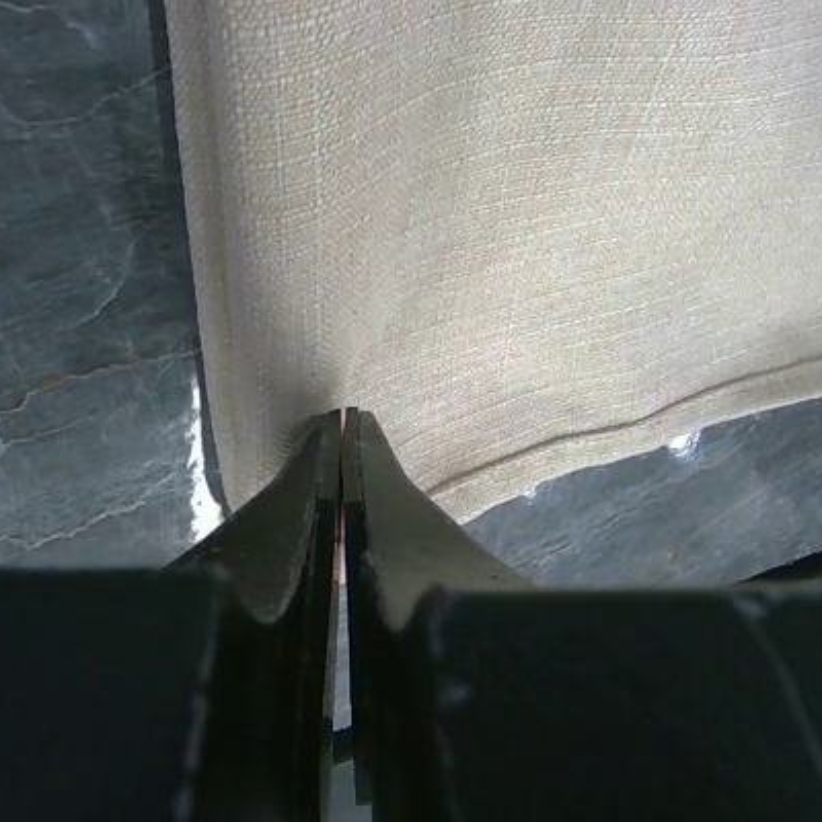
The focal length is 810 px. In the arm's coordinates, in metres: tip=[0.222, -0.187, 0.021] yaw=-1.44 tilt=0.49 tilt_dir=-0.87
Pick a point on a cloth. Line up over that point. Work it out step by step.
Cloth: at (588, 138)
Spot straight below the gripper: (331, 417)
Gap right in the image ≈ 0.054 m
Gap up in the image ≈ 0.045 m
Image right, in the arm's axes = (cos(yaw), sin(yaw)) = (cos(-1.44), sin(-1.44)) = (0.130, -0.991)
Image up, in the arm's axes = (-sin(yaw), cos(yaw)) = (0.991, 0.130)
Move = gap right × image right + gap up × image up = 0.054 × (0.130, -0.991) + 0.045 × (0.991, 0.130) = (0.052, -0.048) m
Target = tip + move = (0.222, -0.187) + (0.052, -0.048) = (0.274, -0.235) m
Distance to move = √(0.052² + (-0.048)²) = 0.071 m
Lined up before the move (within 0.02 m)? 0.071 ≥ 0.02, so no
